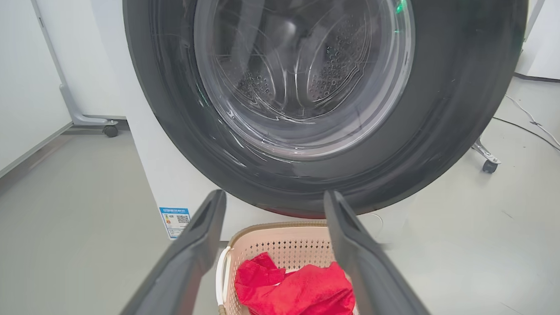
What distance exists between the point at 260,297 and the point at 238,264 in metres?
0.079

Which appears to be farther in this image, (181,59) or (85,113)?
(85,113)

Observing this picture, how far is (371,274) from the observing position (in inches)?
2.44

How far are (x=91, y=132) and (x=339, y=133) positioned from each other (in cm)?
110.2

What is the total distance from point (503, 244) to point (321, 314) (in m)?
0.597

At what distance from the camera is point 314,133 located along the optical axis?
0.446 metres

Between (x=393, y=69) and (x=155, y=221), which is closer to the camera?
(x=393, y=69)

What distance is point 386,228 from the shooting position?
1.857 ft

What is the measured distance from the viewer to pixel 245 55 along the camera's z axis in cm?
40.1

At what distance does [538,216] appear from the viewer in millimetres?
734

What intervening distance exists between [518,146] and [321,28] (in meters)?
1.301

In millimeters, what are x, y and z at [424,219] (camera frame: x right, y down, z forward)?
(424, 185, 712)

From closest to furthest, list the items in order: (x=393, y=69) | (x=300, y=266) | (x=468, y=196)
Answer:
(x=393, y=69) < (x=300, y=266) < (x=468, y=196)

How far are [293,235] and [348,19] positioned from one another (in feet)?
1.326

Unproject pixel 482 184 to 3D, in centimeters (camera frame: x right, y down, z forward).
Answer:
(73.1, 9.9, 86.0)

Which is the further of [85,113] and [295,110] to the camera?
[85,113]

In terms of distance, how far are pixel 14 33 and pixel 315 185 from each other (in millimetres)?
1001

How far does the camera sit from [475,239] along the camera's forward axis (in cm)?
65.7

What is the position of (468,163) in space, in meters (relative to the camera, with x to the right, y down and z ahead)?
(0.763, 0.025, 0.971)

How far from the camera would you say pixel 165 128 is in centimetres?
40.3

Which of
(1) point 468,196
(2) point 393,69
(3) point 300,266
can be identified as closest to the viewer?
(2) point 393,69

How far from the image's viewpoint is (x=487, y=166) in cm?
94.5

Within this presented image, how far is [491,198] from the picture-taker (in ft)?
2.622
